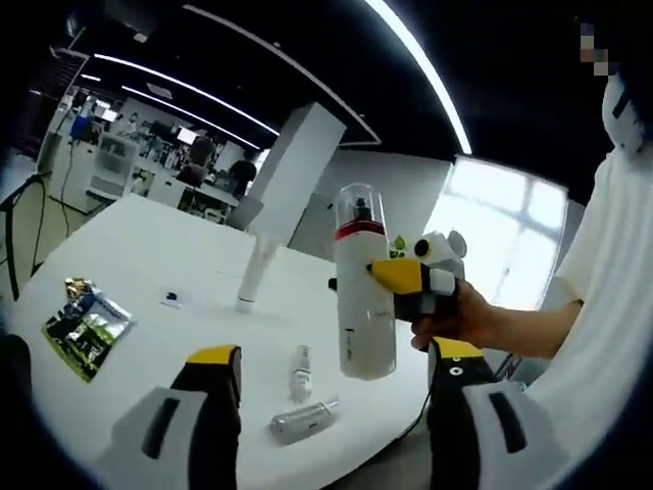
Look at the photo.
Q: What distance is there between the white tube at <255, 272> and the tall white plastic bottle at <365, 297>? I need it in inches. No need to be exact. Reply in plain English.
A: Somewhere around 13 inches.
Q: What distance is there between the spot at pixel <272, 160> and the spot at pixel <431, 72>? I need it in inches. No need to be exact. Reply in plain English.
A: Somewhere around 94 inches.
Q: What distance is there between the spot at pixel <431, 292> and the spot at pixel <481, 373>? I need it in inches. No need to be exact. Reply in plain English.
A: Somewhere around 4 inches.
